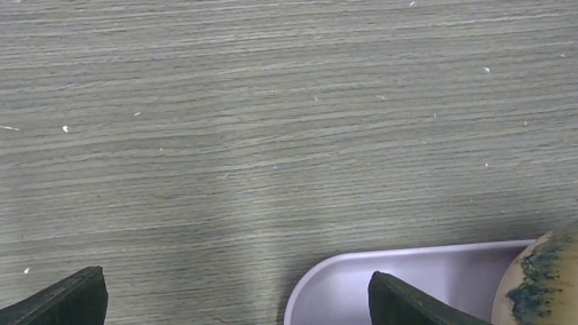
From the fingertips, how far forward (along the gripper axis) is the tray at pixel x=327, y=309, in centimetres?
roughly 2.7 cm
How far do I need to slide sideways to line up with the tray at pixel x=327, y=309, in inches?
right by 1.7 in
